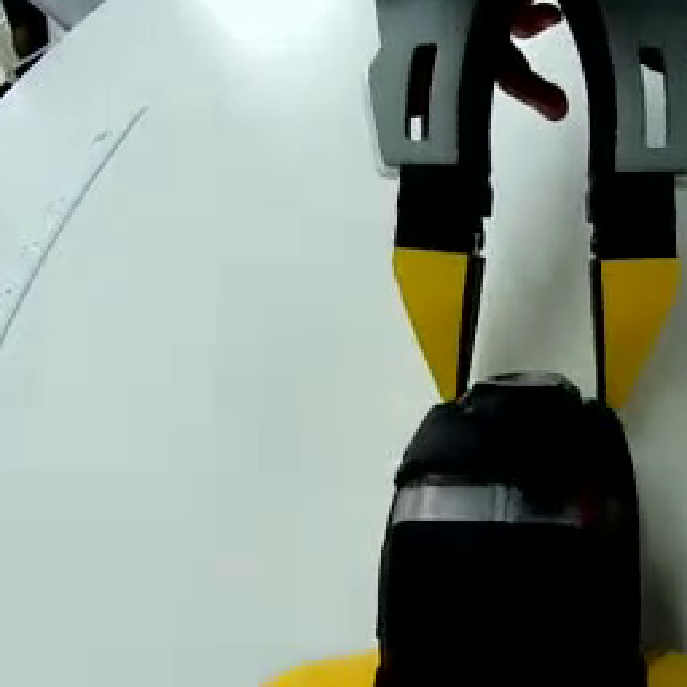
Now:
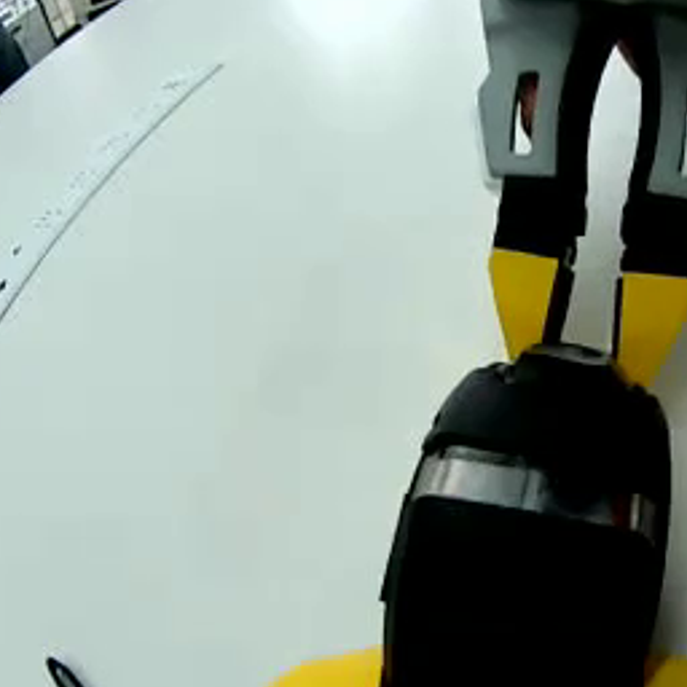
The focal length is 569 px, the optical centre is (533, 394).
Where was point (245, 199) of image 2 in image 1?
[185, 247]
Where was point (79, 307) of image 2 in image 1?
[44, 387]
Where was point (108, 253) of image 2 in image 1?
[63, 326]
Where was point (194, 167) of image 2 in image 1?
[132, 221]
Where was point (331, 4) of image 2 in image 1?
[248, 22]
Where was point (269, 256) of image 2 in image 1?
[217, 304]
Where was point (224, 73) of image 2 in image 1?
[150, 115]
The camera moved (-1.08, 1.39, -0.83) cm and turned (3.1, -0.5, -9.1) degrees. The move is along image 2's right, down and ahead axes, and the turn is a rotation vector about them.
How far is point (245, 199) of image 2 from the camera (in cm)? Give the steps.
In image 1: (185, 247)
Lens distortion: too large to triangulate
Estimated depth ≈ 25.8 cm
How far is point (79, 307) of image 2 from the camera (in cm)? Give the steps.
In image 1: (44, 387)
Lens distortion: too large to triangulate
Estimated depth ≈ 22.4 cm
